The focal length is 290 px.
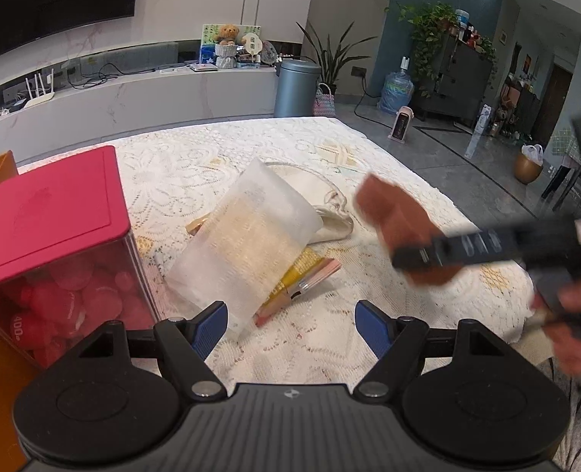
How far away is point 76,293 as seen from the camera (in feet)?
0.430

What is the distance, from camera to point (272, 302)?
0.222 m

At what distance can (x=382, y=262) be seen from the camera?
11.71 inches

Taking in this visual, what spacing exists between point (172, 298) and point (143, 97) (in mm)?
1506

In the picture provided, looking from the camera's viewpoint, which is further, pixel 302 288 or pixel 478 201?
pixel 478 201

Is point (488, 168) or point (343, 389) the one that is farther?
point (488, 168)

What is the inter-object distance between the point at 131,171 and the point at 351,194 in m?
0.317

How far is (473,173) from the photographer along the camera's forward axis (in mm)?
1657

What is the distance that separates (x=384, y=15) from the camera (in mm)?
1772

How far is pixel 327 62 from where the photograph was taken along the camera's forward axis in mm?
1751

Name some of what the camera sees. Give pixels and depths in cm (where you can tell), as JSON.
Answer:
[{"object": "translucent pouch", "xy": [248, 242], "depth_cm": 23.8}, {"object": "red-lidded clear box", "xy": [49, 212]}, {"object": "cream drawstring bag", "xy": [332, 223], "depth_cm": 31.0}]

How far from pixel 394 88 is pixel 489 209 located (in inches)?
55.31

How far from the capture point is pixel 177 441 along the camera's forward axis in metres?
0.043

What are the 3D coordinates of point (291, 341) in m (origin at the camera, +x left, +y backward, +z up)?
(-0.001, -0.216, -0.084)

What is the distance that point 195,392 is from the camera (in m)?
0.056

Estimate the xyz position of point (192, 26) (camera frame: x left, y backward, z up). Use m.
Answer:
(0.598, -1.319, 1.281)

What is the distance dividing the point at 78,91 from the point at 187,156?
1.334m

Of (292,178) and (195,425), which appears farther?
(292,178)
